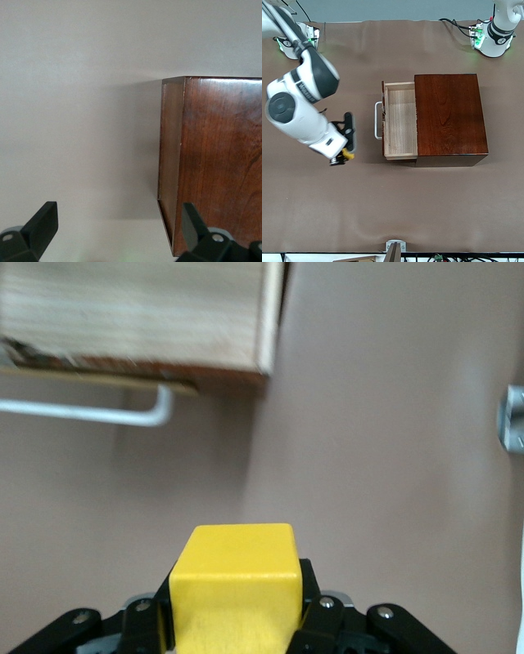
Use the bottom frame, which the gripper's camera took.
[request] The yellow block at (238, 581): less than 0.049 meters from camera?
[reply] no
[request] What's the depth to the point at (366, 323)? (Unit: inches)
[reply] 16.1 inches
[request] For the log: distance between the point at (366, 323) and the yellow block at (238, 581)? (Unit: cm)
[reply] 39.4 centimeters
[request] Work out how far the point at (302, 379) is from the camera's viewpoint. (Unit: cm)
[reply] 40.5 centimeters
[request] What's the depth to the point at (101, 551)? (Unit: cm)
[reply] 38.9 centimeters
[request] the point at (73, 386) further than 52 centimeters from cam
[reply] no
